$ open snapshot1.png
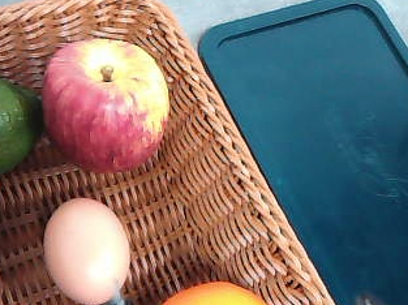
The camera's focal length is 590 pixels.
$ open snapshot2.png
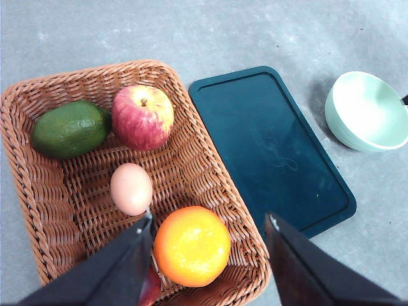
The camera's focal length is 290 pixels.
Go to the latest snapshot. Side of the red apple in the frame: left.
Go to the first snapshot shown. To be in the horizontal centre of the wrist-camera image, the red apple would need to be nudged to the right.
